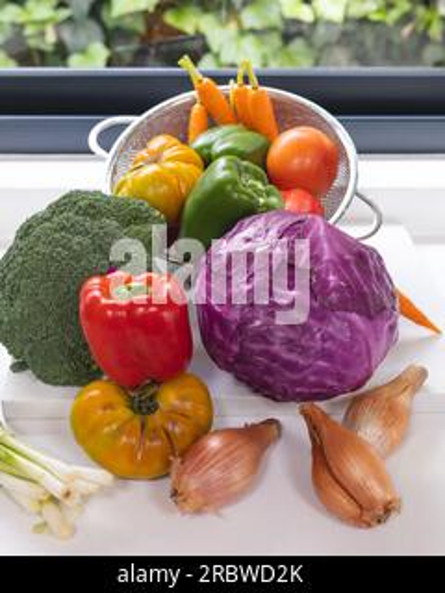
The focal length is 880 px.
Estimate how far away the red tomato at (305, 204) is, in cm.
105.9
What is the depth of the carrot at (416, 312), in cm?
101.5
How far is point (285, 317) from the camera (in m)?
0.864
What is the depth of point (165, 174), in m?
1.040
